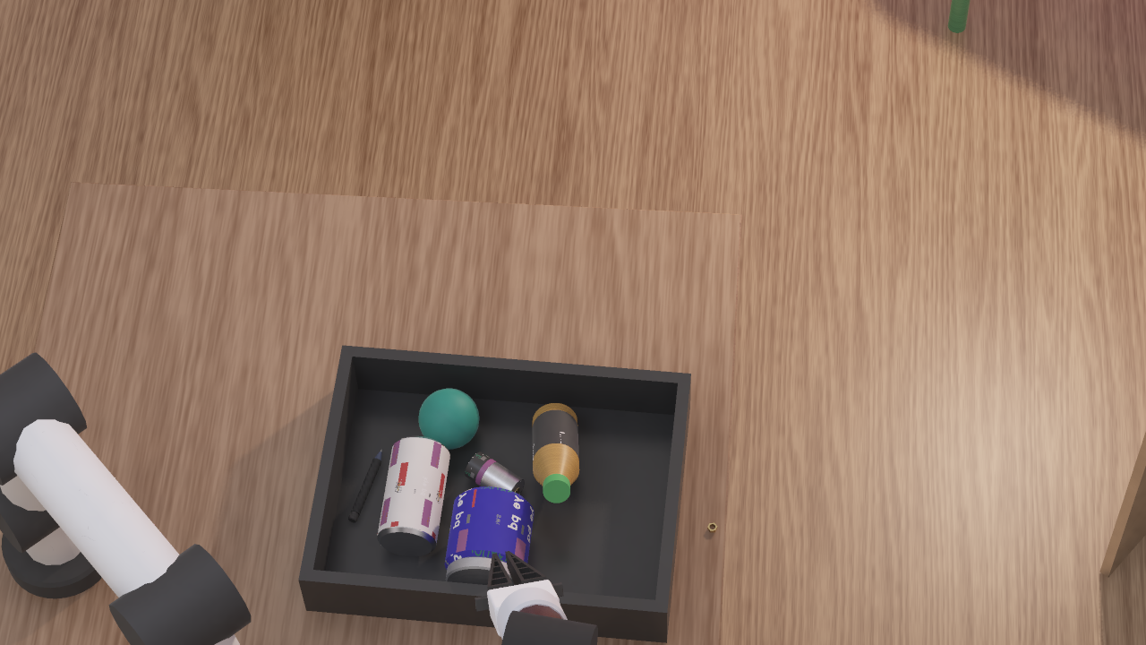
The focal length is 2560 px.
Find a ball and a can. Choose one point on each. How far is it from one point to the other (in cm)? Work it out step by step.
Ball: pixel (448, 417), depth ≈ 287.7 cm
Can: pixel (414, 496), depth ≈ 282.3 cm
Offset across the image ≈ 9.2 cm
Depth offset = 287.7 - 282.3 = 5.4 cm
Total distance = sqrt(offset across the image^2 + depth offset^2) = sqrt(9.2^2 + 5.4^2) = 10.7 cm
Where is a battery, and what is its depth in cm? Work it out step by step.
Position in the image: (492, 474)
Edge pixels: (469, 461), (519, 494)
Apparent size = sqrt((519 - 469)^2 + (494 - 461)^2) = 60 px
Real size ≈ 6.8 cm
Depth = focal length * real size / apparent size = 2560 * 6.8 / 60 = 290.1 cm
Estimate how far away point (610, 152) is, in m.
3.897
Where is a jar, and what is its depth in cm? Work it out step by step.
Position in the image: (486, 532)
Edge pixels: (483, 584), (496, 487)
Apparent size = sqrt((496 - 483)^2 + (584 - 487)^2) = 98 px
Real size ≈ 10.7 cm
Depth = focal length * real size / apparent size = 2560 * 10.7 / 98 = 279.5 cm
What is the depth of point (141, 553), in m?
2.463
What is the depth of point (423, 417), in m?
2.891
